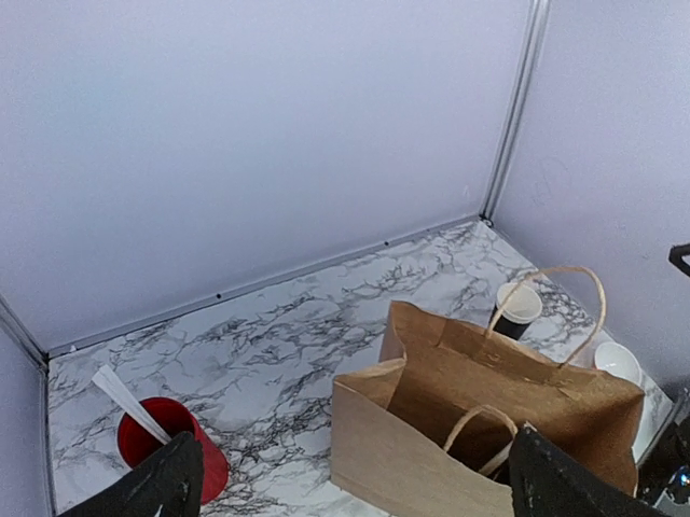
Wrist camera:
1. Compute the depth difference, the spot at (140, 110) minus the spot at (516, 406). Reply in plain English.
11.2 cm.
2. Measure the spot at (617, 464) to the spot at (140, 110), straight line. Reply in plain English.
Around 70.0 cm, point to point.
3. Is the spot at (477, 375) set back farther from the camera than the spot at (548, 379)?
Yes
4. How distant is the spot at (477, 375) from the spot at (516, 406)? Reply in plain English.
It's about 6.1 cm.
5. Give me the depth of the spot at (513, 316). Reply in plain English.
I'd estimate 57.0 cm.
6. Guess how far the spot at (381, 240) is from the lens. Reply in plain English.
I'd estimate 87.7 cm.
